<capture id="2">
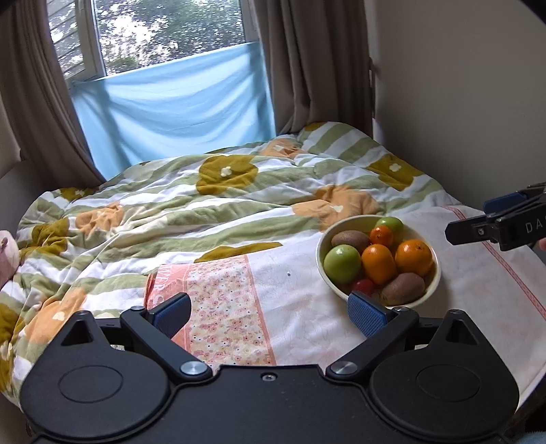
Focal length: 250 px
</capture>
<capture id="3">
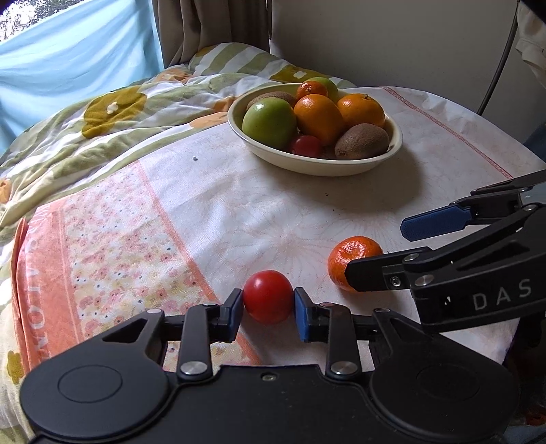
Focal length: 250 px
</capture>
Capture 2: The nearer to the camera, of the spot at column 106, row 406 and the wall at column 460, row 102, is the spot at column 106, row 406.
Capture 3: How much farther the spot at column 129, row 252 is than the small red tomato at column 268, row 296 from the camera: 5.5 centimetres.
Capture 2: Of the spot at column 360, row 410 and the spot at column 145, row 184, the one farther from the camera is the spot at column 145, row 184.
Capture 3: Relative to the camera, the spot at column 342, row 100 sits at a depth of 26.3 centimetres.
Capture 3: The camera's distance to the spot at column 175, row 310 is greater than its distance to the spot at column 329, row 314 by 6.7 centimetres.
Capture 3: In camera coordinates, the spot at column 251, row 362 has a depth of 14.7 centimetres.
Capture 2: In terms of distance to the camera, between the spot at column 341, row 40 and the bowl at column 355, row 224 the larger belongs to the spot at column 341, row 40.
